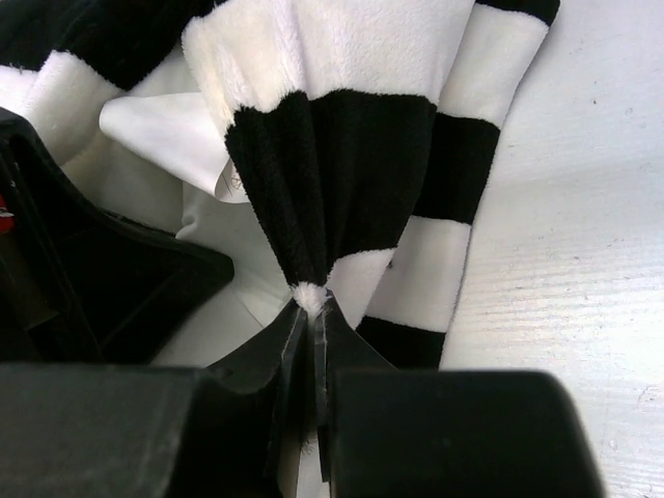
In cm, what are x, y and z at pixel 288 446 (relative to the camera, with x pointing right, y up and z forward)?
(-0.7, -3.0, 6.2)

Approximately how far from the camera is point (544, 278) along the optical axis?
20.3 centimetres

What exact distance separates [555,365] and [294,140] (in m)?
0.15

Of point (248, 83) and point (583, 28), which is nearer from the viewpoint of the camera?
point (248, 83)

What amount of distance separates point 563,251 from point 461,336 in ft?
0.21

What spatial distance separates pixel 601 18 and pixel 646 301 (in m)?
0.15

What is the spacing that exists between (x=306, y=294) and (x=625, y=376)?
14.5 cm

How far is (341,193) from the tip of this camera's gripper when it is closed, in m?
0.04

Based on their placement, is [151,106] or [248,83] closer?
[248,83]

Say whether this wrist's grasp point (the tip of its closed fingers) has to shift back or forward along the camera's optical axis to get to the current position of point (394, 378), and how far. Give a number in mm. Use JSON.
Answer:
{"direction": "back", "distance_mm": 113}

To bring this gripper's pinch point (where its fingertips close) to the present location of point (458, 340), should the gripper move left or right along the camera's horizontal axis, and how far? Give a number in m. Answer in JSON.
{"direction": "right", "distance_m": 0.070}

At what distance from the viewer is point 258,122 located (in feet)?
0.48

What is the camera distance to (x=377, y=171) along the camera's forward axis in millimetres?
179

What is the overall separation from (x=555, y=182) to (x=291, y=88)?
5.70 inches

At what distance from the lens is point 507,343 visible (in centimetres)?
20.1

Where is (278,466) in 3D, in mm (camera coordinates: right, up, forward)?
(-9, -35, 66)

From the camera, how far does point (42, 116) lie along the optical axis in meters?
0.20

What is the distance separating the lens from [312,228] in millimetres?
143

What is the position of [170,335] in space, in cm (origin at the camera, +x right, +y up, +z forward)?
(-7.7, -4.0, 19.4)

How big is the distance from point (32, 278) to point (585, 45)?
10.57 inches

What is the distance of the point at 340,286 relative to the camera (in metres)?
0.18

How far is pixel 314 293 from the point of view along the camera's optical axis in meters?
0.13

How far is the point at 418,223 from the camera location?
223 mm

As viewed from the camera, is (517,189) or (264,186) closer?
(264,186)

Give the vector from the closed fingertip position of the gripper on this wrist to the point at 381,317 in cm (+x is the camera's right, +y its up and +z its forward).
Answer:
(3.1, -1.8, 6.9)
